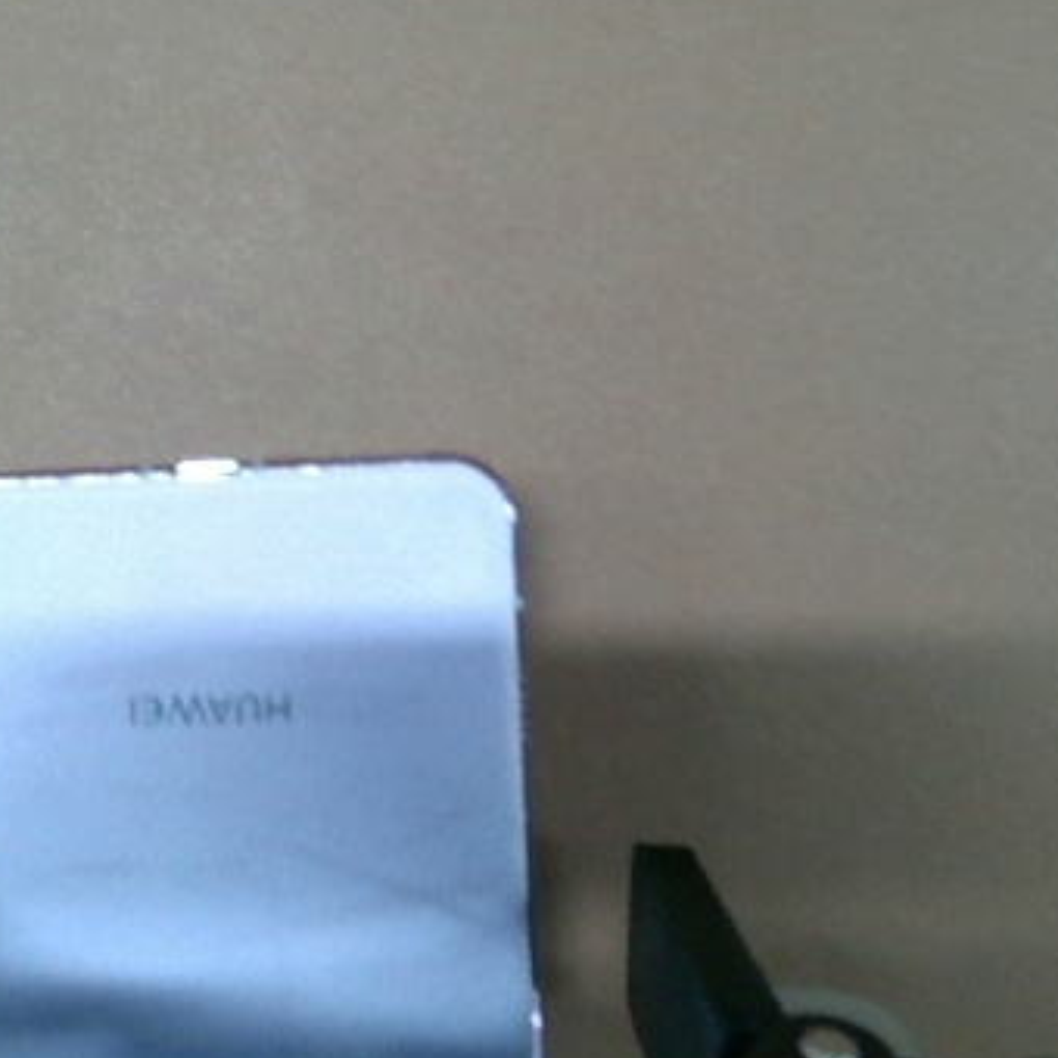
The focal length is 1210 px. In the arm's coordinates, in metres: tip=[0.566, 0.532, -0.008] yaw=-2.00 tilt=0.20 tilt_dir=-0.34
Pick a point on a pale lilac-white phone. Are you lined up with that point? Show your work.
Pale lilac-white phone: at (225, 804)
Going straight down, the gripper lands at: (286, 872)
Offset right in the picture ≈ -0.006 m
Offset up in the picture ≈ 0.013 m
Picture right, in the arm's axes = (cos(yaw), sin(yaw)) = (cos(-2.00), sin(-2.00)) = (-0.416, -0.909)
Picture up, in the arm's axes = (-sin(yaw), cos(yaw)) = (0.909, -0.416)
Move = offset right × picture right + offset up × picture up = -0.006 × (-0.416, -0.909) + 0.013 × (0.909, -0.416) = (0.014, 0.000) m
New position = tip + move = (0.566, 0.532) + (0.014, 0.000) = (0.580, 0.532) m
Distance to move = √(0.014² + 0.000²) = 0.014 m
Lined up (within 0.02 m)? 0.014 < 0.02, so yes
